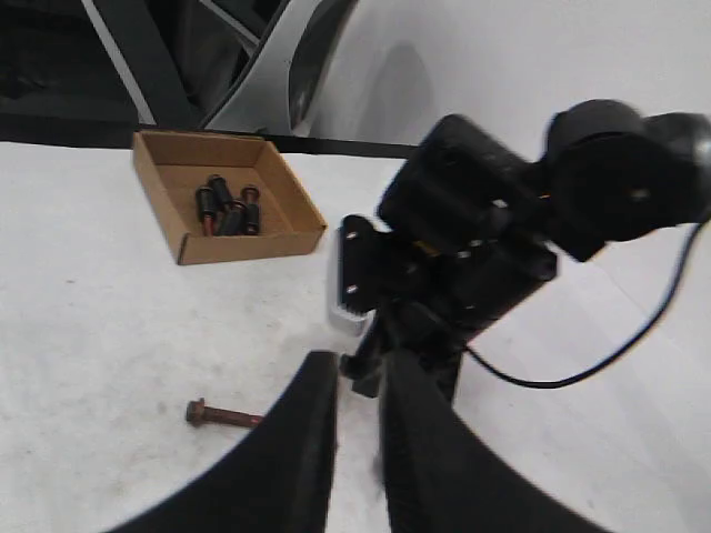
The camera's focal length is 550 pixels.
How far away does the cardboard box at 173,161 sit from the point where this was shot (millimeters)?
604 millimeters or so.
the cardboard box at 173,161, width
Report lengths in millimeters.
About 158 millimeters across.
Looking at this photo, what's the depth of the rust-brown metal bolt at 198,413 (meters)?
Around 0.391 meters.
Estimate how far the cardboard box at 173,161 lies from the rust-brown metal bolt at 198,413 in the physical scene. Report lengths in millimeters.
Best guess: 312 millimeters.
